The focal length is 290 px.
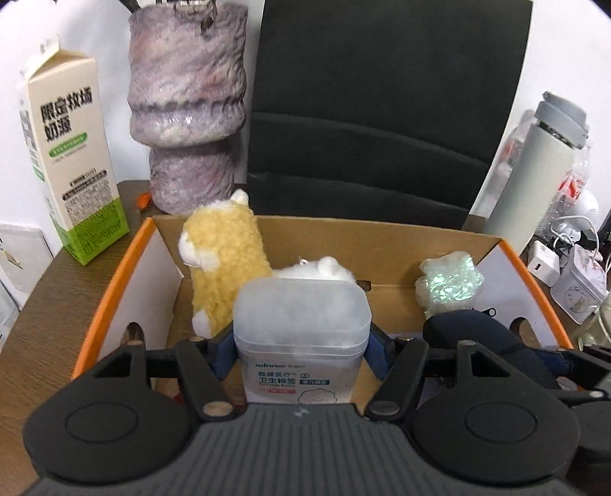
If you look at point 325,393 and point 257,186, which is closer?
point 325,393

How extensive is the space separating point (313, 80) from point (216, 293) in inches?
7.62

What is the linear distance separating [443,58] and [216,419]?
0.292 meters

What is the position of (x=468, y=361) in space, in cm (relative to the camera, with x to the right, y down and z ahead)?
(5.4, 3.4, 7.7)

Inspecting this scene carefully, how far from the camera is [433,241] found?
232mm

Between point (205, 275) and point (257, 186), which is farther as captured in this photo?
point (257, 186)

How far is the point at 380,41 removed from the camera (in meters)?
0.188

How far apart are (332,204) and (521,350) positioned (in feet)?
0.736

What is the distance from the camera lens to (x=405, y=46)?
188mm

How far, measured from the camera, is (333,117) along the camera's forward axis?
239 millimetres

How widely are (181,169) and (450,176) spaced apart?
0.283m

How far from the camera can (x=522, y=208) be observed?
250 mm

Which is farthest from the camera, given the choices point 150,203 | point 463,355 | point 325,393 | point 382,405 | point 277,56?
point 150,203

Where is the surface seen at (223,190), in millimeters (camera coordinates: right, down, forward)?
(-92, -77, 321)

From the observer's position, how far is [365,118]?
0.778 feet

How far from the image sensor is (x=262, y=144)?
25.7cm

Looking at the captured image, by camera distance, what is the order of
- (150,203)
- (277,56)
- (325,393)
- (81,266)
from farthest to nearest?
(150,203) > (81,266) > (277,56) > (325,393)

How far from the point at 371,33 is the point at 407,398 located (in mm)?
259

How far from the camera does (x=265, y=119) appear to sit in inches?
9.48

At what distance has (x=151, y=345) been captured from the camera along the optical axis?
0.173 meters

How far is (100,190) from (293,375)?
25.1 cm

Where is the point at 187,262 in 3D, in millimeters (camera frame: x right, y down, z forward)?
(-70, 4, 165)

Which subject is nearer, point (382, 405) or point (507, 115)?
point (382, 405)
